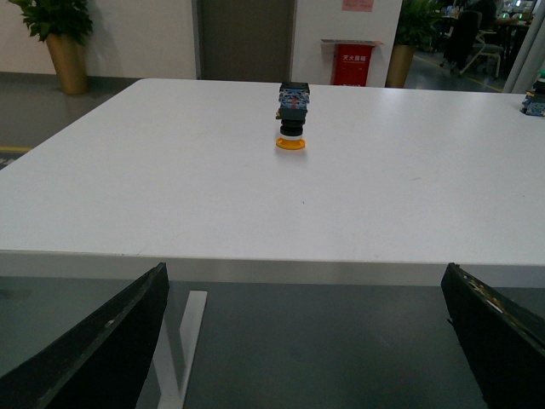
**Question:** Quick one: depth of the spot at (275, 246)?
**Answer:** 10.8 inches

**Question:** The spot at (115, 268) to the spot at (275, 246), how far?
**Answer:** 5.0 inches

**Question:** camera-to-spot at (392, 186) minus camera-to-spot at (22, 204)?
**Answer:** 2.5 inches

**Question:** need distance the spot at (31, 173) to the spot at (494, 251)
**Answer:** 18.4 inches

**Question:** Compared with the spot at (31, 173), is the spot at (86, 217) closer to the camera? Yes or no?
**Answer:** Yes

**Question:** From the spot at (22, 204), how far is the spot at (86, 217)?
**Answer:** 2.8 inches

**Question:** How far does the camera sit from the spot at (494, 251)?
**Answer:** 11.1 inches

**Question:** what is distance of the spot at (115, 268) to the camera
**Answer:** 10.4 inches

